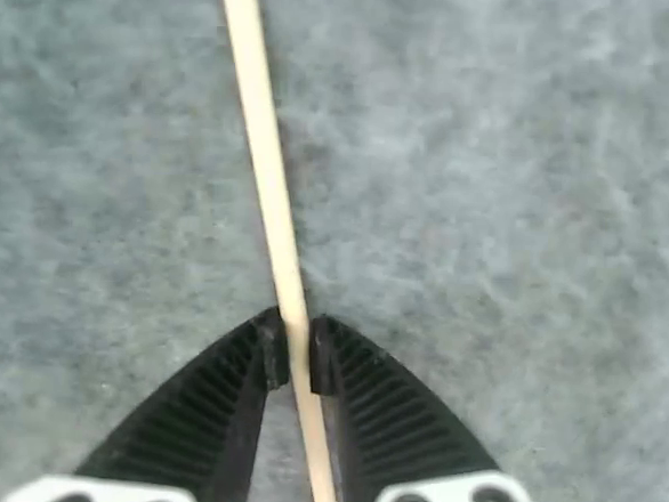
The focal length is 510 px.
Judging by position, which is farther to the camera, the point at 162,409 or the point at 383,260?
the point at 383,260

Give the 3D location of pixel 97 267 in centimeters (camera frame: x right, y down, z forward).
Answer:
(-5.3, 0.4, 11.5)

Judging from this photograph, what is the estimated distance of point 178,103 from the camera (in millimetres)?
101

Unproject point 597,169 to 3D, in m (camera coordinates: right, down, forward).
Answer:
(0.055, -0.017, 0.107)

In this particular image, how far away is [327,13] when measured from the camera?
9.4cm

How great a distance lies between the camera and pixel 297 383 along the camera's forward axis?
0.408 feet

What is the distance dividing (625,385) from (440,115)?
87 mm

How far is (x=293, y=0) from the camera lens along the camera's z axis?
0.094 meters

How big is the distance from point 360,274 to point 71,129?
2.63 inches

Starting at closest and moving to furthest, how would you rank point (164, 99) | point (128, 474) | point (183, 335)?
point (128, 474), point (164, 99), point (183, 335)

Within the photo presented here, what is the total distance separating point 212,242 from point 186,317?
2.1 centimetres

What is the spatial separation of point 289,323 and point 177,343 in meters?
0.028

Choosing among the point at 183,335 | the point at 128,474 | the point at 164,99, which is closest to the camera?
the point at 128,474

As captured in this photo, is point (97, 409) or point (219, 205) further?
point (97, 409)

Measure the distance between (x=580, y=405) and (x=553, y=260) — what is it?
0.045m

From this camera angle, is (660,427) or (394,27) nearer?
(394,27)

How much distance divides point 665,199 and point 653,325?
0.033m

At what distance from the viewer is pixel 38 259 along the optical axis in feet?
0.373

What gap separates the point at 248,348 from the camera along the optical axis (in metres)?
0.110

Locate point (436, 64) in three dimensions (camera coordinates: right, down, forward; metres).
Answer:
(0.019, -0.036, 0.098)

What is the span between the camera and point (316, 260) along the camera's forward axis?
0.380 ft

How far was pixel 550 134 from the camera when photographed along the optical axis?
104 millimetres

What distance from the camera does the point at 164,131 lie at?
0.103m
